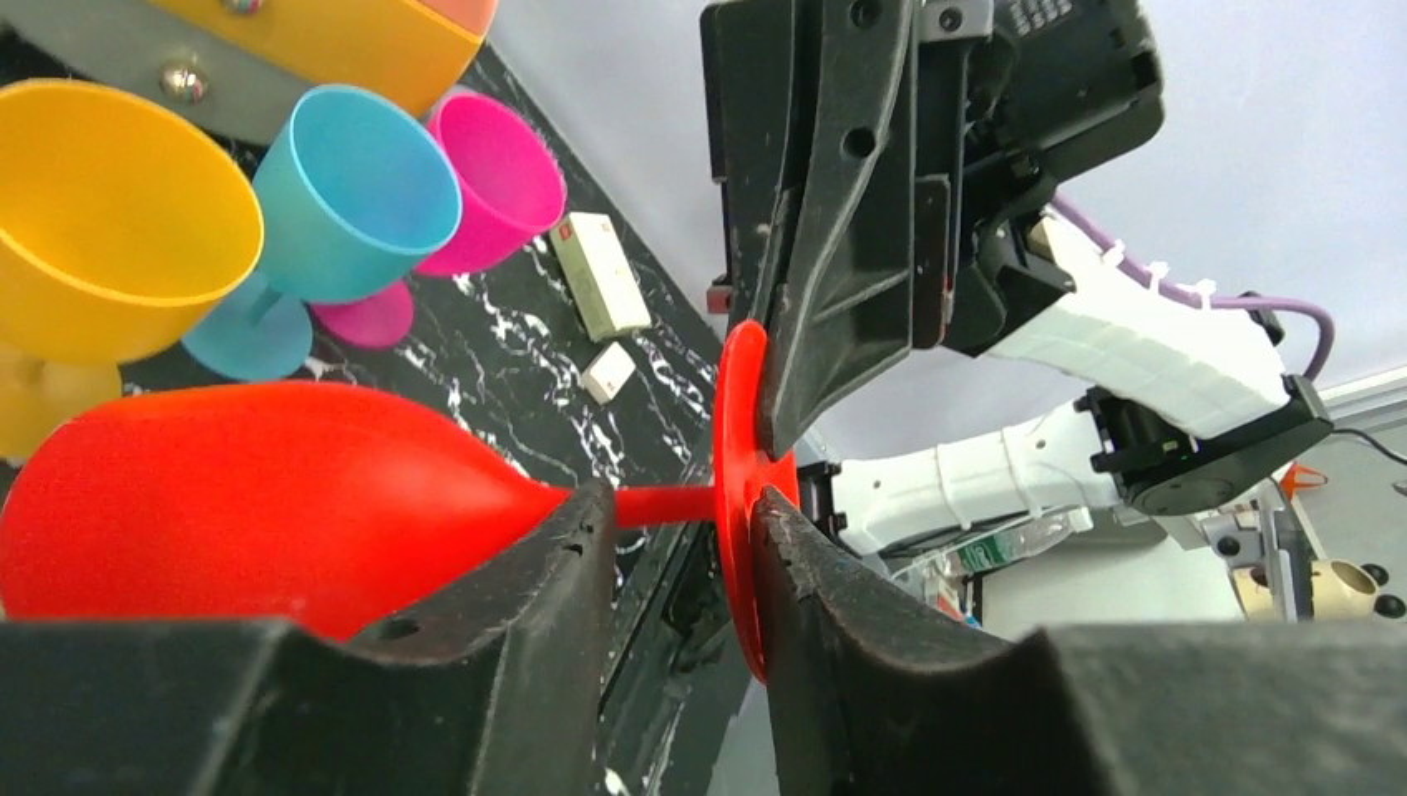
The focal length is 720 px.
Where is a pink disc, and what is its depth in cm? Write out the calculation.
Pixel: (369, 322)
Endpoints: (331, 332), (413, 309)
Span in the image = sqrt((413 - 331)**2 + (332 - 309)**2) = 85 px
True span ~ 6.1 cm
Distance from the camera = focal length * true span / span in the image = 720 * 6.1 / 85 = 51.7 cm
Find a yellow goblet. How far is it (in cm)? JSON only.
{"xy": [130, 206], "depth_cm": 28.2}
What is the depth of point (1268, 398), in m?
0.390
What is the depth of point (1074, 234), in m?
0.351
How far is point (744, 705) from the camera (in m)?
0.626
